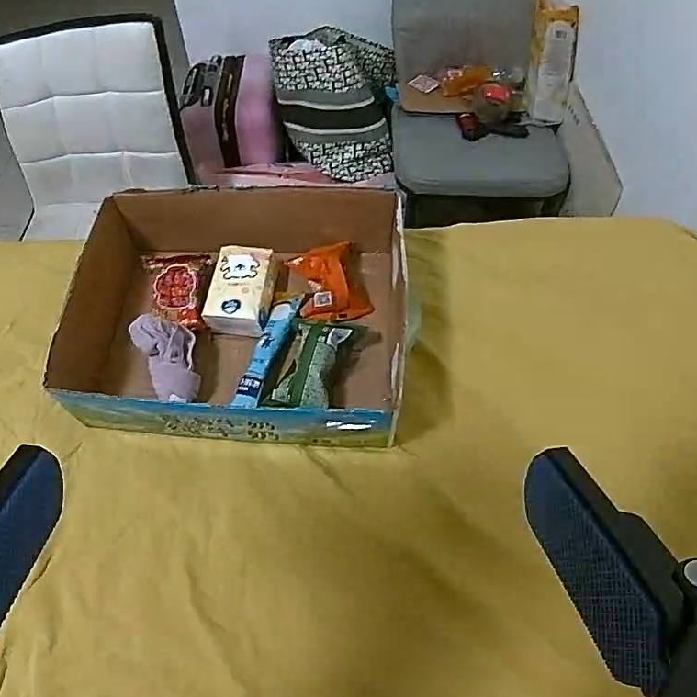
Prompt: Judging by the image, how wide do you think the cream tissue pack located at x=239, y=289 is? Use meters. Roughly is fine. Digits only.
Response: 0.07

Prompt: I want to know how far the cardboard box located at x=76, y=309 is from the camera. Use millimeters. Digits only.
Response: 582

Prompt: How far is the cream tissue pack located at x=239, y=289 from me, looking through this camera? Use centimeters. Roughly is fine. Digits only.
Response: 63

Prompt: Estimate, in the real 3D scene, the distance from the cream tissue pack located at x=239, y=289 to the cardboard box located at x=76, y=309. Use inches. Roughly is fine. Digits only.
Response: 7

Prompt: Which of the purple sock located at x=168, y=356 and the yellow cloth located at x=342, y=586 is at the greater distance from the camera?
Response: purple sock

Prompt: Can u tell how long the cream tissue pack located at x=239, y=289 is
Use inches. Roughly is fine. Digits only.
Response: 4

